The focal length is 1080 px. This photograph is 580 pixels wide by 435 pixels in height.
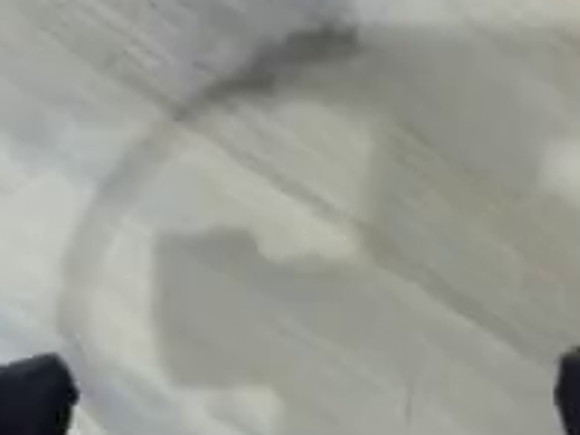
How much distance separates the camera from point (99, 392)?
42.5 centimetres

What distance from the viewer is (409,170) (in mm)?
413

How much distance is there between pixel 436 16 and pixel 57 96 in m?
0.143

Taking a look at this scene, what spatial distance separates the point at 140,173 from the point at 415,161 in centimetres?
10.4

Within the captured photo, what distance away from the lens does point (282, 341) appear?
422 millimetres

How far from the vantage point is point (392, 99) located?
0.409 m

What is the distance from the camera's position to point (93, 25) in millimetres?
404

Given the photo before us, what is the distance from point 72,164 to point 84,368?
0.263ft

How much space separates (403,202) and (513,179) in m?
0.043

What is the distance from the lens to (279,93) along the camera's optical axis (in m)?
0.408

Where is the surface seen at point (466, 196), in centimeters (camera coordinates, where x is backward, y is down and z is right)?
(-41.5, -0.8, 6.7)

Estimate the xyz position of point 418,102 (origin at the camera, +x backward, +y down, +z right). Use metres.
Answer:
(-0.409, -0.043, 0.048)

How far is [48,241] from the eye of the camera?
416mm

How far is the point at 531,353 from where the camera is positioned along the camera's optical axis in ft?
1.391

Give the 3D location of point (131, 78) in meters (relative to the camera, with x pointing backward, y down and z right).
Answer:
(-0.407, -0.051, -0.058)

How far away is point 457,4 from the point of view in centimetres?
40.4
